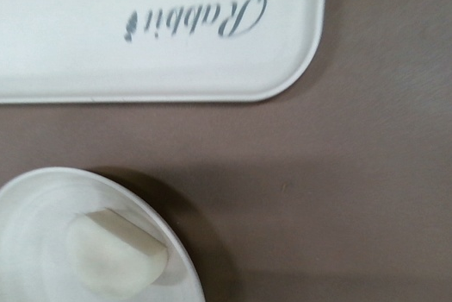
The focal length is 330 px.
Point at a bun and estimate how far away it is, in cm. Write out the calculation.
Pixel: (114, 255)
Edge pixels: (69, 229), (152, 282)
Apparent size = sqrt((152 - 69)**2 + (282 - 229)**2) = 98 px
Real size ~ 6.5 cm
Depth = focal length * real size / apparent size = 330 * 6.5 / 98 = 21.9 cm
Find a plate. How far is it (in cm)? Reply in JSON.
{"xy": [21, 278], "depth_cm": 25.5}
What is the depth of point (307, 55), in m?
0.169
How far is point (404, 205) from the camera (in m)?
0.174
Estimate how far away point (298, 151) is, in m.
0.186
